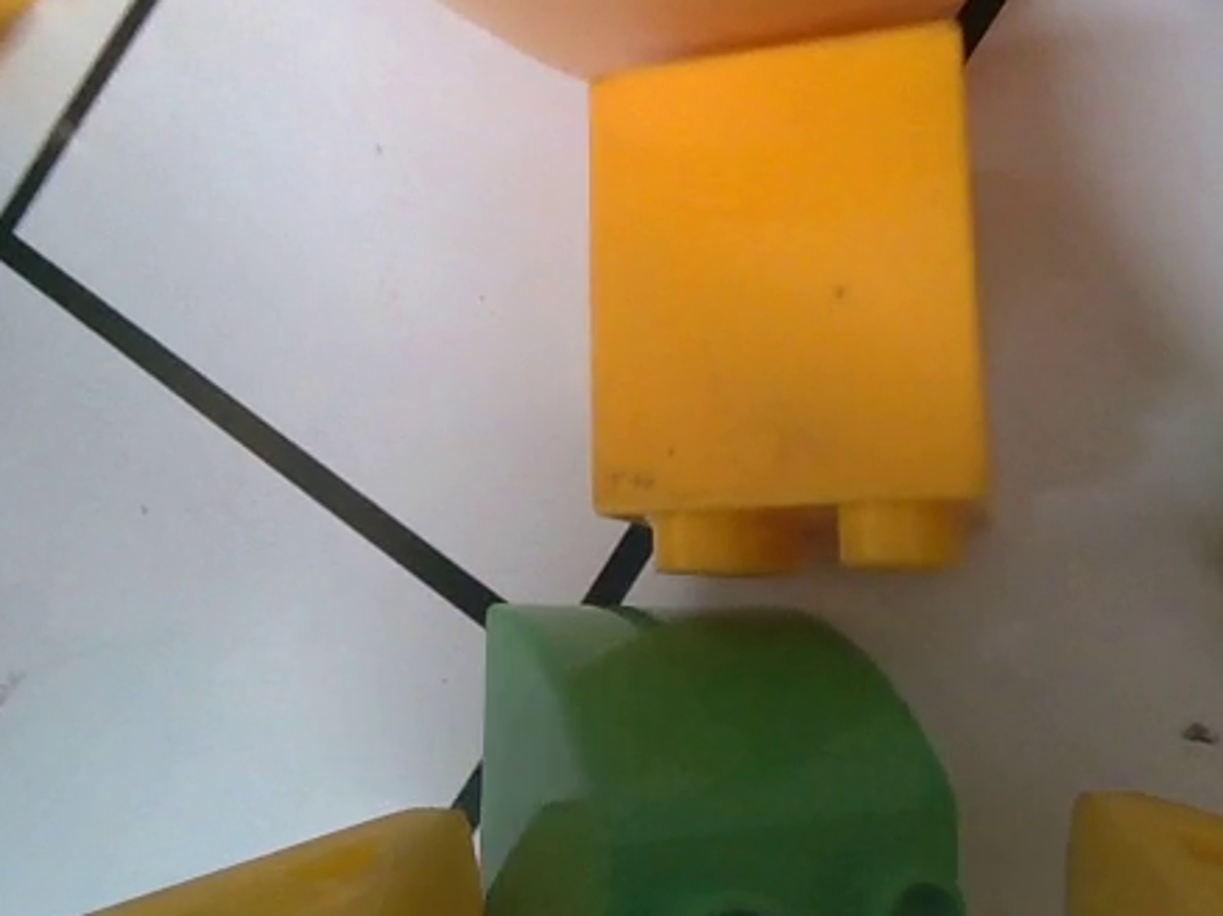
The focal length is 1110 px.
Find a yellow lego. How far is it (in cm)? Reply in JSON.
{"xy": [786, 272], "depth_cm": 8.8}
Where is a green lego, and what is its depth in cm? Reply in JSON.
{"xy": [713, 847], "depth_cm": 7.7}
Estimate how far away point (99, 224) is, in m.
0.144
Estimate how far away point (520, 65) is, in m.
0.133
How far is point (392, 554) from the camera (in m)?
0.128
